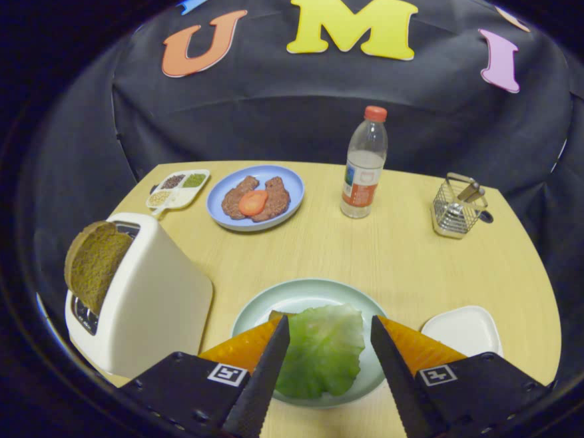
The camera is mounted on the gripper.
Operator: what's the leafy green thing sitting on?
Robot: It's on a round pale green plate.
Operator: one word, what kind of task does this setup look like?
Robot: Cooking
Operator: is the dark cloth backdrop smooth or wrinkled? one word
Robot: Wrinkled
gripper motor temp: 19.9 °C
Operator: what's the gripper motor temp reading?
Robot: 19.9 °C
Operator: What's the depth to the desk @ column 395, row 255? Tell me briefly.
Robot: 33.2 cm.
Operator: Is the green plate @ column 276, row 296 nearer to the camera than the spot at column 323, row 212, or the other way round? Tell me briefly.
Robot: The green plate @ column 276, row 296, it seems.
